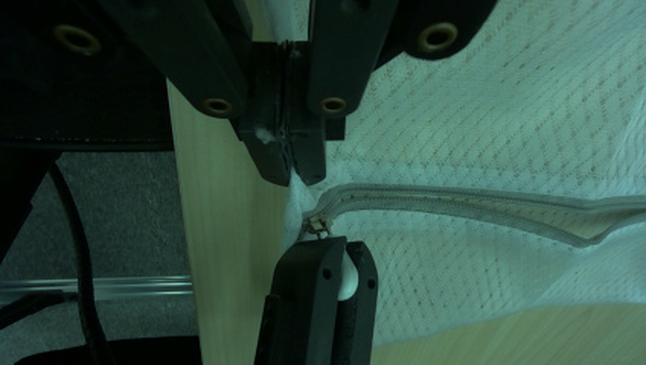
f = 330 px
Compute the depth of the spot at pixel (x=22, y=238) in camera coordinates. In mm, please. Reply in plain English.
In camera coordinates, the spot at pixel (x=22, y=238) has a depth of 994 mm.
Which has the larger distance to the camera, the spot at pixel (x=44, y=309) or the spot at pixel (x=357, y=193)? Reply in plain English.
When the spot at pixel (x=44, y=309) and the spot at pixel (x=357, y=193) are compared by camera distance, the farther is the spot at pixel (x=44, y=309).
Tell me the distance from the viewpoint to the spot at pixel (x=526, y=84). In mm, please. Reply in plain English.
The spot at pixel (x=526, y=84) lies at roughly 125 mm from the camera.
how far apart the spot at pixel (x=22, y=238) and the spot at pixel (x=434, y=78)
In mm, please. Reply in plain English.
The spot at pixel (x=22, y=238) and the spot at pixel (x=434, y=78) are 1309 mm apart.
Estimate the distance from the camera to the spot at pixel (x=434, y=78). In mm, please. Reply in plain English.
The spot at pixel (x=434, y=78) appears at a camera distance of 117 mm.
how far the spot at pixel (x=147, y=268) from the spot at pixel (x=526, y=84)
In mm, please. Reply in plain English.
Going straight from the spot at pixel (x=147, y=268) to the spot at pixel (x=526, y=84) covers 1185 mm.
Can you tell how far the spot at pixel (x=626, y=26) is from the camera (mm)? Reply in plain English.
The spot at pixel (x=626, y=26) is at a depth of 116 mm.
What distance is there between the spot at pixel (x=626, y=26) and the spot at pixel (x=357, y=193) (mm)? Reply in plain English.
Measured in 3D, the distance from the spot at pixel (x=626, y=26) to the spot at pixel (x=357, y=193) is 112 mm.
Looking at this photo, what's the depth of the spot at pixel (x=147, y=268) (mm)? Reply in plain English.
The estimated depth of the spot at pixel (x=147, y=268) from the camera is 1066 mm.
